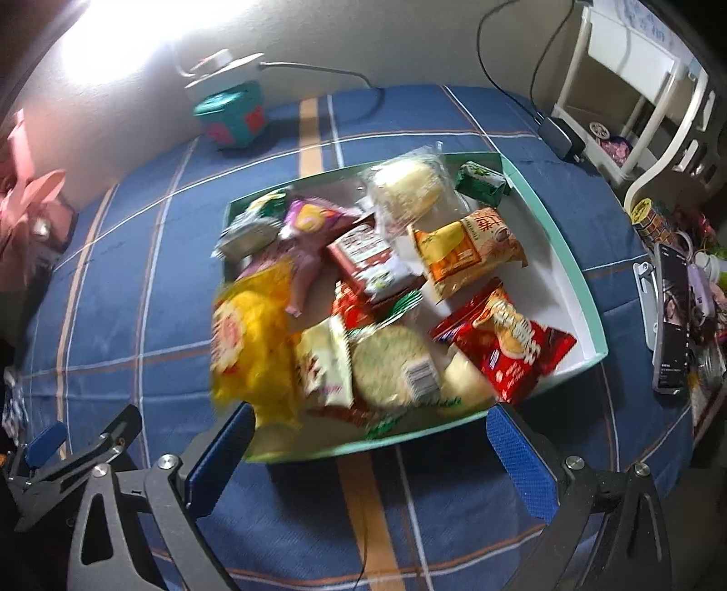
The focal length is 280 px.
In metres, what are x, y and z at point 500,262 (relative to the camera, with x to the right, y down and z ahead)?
(0.104, -0.045, 0.199)

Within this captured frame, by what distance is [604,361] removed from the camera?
194mm

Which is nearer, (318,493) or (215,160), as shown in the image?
(318,493)

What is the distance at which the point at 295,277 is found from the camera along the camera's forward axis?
0.20 metres

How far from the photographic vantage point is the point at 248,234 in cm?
19.7

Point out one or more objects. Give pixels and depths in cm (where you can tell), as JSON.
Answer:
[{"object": "yellow bag", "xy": [247, 345], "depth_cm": 14.6}, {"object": "white shelf", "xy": [636, 68]}, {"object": "orange packet", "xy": [468, 250], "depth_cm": 19.2}, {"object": "round cracker pack", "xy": [390, 363], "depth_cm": 16.8}, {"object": "phone", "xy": [672, 318]}, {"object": "charger", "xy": [561, 136], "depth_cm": 26.3}]

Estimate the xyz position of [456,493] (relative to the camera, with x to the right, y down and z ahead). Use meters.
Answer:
(0.065, 0.128, 0.170)

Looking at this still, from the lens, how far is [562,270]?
21.2 cm

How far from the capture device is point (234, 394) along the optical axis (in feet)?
0.47

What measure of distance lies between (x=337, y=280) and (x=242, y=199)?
13.1 cm

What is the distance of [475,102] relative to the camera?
0.33 m

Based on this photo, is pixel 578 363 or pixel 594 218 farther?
pixel 594 218

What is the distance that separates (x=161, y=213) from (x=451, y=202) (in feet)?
1.18

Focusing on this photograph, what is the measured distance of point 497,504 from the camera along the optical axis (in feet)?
0.53

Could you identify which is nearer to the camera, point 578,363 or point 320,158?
point 578,363

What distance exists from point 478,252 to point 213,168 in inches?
13.95

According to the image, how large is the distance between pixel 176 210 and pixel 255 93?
190 millimetres

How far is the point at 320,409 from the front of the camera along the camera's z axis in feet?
0.63
